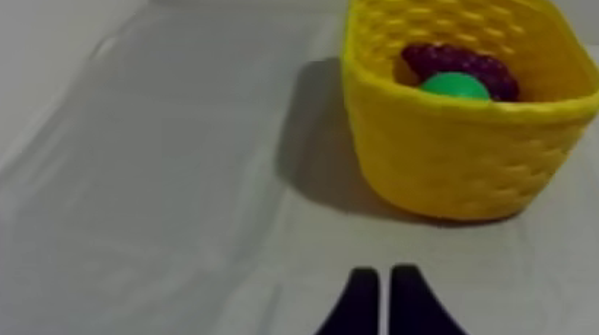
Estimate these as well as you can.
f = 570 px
Question: Report the depth difference of pixel <561, 64> with respect to the basket @ <458, 158>. (Unit: inches) Return JSON.
Answer: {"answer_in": 3.1}

Question: Quick one: depth of pixel <277, 125> (inches)? Return JSON.
Answer: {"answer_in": 19.3}

Question: Pixel <567, 133> from pixel <277, 125>, distance (inches)? Return JSON.
Answer: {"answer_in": 9.8}

Question: Which of pixel <212, 54> or pixel <225, 312> is the shorter distance from the camera? Return JSON.
Answer: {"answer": "pixel <225, 312>"}

